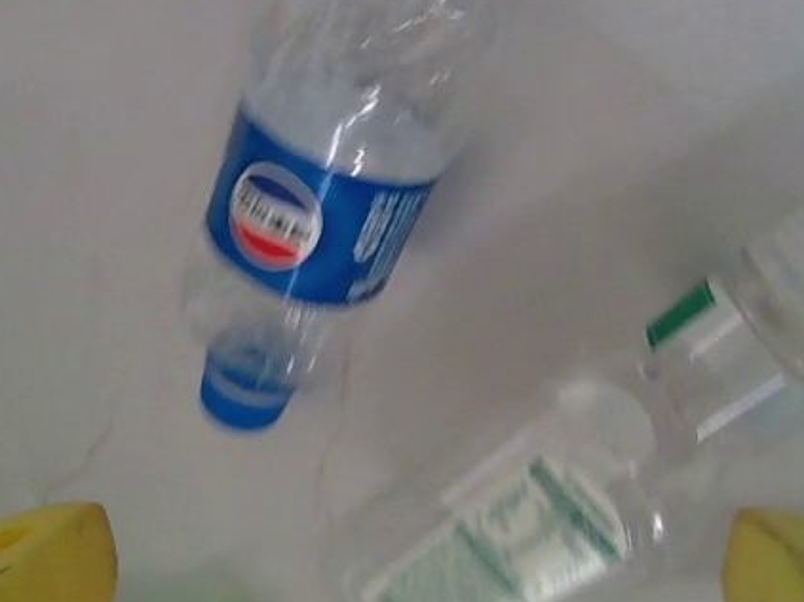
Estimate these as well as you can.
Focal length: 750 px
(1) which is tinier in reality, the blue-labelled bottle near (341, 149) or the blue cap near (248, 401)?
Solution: blue cap
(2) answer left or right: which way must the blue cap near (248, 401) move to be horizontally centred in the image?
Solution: right
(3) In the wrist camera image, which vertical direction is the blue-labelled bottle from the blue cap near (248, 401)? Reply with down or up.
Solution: up
